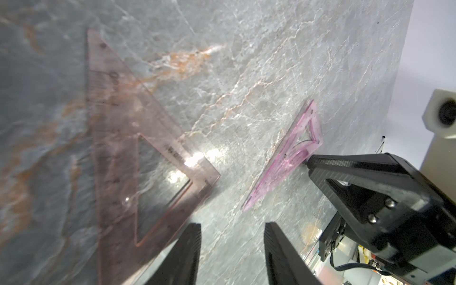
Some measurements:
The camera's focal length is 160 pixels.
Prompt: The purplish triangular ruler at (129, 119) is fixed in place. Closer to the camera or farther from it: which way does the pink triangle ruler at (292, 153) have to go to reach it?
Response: closer

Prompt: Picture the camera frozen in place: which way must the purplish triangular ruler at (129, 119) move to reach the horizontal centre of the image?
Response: right

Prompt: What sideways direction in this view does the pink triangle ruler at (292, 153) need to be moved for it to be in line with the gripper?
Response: left

